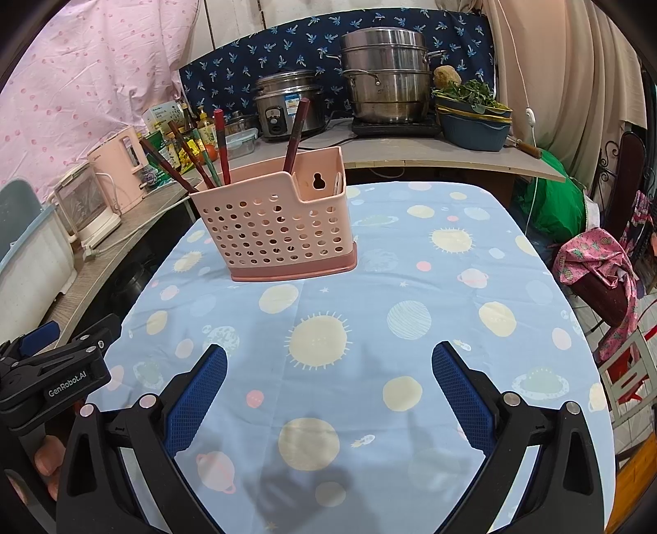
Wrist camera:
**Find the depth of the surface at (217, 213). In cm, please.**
27.8 centimetres.

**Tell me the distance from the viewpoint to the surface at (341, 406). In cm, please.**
20.5 centimetres.

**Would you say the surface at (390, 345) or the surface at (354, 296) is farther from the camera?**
The surface at (354, 296).

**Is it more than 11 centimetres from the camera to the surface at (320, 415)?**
Yes.

